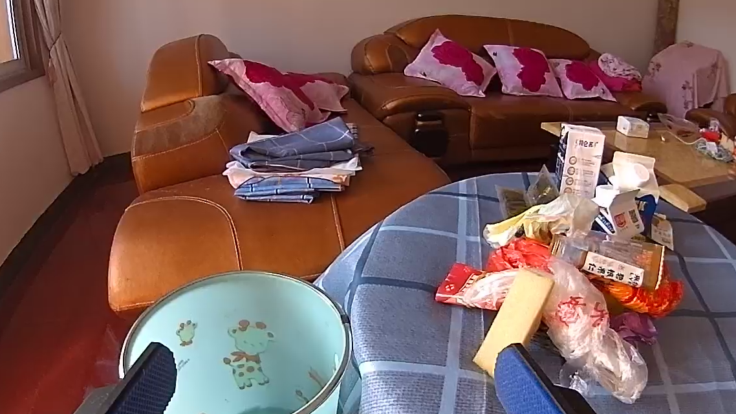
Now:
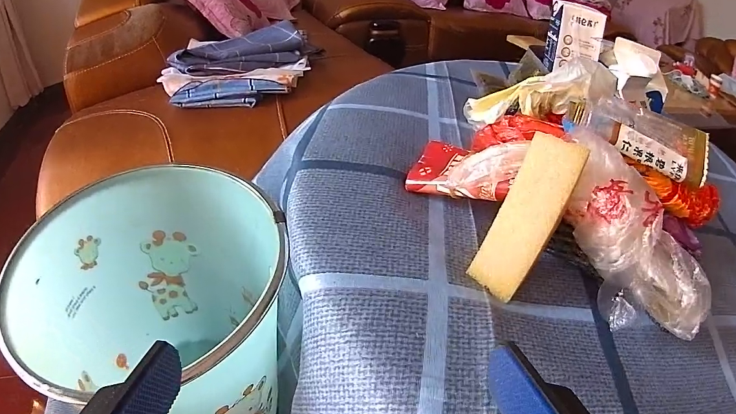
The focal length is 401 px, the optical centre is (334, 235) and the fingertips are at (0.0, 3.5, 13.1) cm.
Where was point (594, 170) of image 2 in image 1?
[559, 290]
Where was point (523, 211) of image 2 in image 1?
[509, 321]
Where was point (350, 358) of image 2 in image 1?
out of view
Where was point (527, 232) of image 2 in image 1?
[512, 334]
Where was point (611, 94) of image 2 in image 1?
[592, 219]
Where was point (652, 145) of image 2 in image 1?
[613, 264]
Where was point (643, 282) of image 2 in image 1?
[594, 364]
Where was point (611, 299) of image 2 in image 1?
[570, 377]
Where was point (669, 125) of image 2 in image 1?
[631, 244]
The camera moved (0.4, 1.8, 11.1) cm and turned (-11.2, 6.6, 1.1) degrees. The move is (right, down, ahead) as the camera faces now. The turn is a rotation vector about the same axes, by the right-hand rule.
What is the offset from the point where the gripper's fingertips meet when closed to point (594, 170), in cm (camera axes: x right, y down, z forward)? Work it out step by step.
Match in image 1: (559, 290)
Lens distortion: too large to triangulate
Depth by eye: about 16.8 cm
Right of the camera: about 13.0 cm
Down from the camera: about -3.3 cm
From the fingertips = (right, down, depth) - fingertips = (13.0, -3.3, 16.8) - (0.0, 3.5, 13.1) = (13.0, -6.8, 3.7) cm
Between the fingers? no
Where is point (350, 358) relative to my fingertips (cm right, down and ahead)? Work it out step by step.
Match in image 1: out of view, so can't triangulate
Depth by eye: about 17.7 cm
Right of the camera: about 0.7 cm
Down from the camera: about 5.6 cm
From the fingertips = (right, down, depth) - fingertips = (0.7, 5.6, 17.7) - (0.0, 3.5, 13.1) = (0.7, 2.1, 4.6) cm
Between the fingers? no
